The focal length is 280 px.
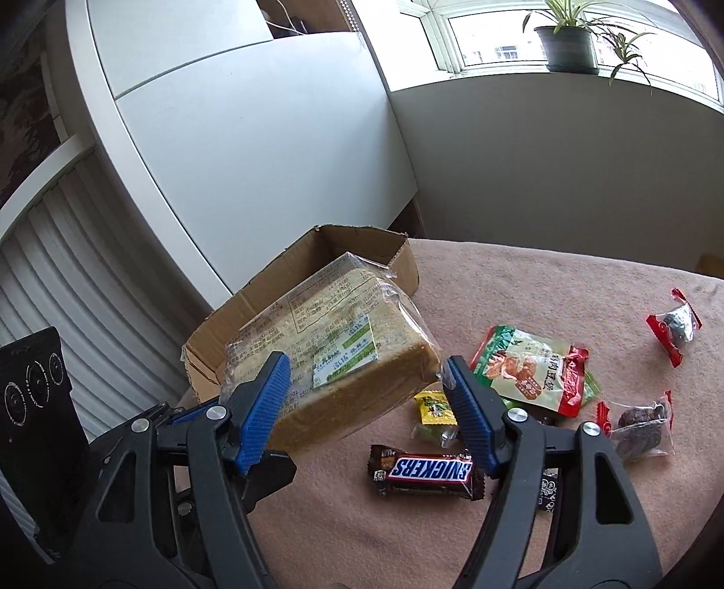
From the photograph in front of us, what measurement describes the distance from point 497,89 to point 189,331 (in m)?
0.838

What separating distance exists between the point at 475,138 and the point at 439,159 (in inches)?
5.02

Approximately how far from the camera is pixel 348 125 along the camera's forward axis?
533 mm

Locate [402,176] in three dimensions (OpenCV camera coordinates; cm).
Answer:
(10.8, -30.1, 72.6)

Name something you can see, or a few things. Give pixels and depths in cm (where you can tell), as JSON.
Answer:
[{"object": "potted plant", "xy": [566, 48]}, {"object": "small yellow sachet", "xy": [435, 408], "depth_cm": 18.5}, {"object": "green-and-red foil snack pouch", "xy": [532, 367], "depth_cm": 17.6}]

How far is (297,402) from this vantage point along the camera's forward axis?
0.102m

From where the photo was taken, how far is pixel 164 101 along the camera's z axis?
240 millimetres

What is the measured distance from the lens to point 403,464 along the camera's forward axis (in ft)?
0.523

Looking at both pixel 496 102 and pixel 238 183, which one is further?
pixel 496 102

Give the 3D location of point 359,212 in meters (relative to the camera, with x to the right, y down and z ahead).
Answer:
(-0.008, -0.163, 0.605)

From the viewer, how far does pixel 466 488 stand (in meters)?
0.135

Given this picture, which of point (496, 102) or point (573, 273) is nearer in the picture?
point (573, 273)

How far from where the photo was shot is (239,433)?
66mm

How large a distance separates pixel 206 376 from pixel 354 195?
463 mm

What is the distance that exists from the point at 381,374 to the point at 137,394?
0.533 meters

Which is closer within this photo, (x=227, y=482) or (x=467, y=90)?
(x=227, y=482)

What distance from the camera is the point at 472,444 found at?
0.245ft

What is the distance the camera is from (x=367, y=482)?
0.561 feet
